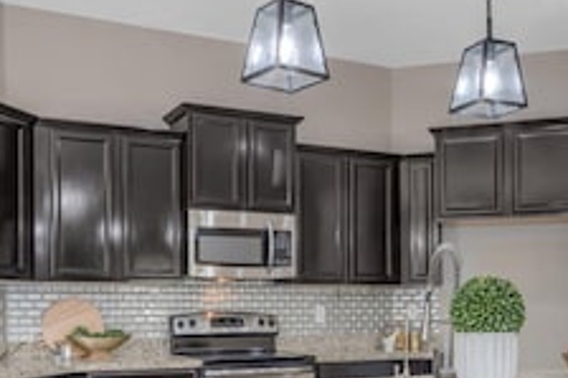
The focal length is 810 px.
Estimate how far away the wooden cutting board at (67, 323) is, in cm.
505.5
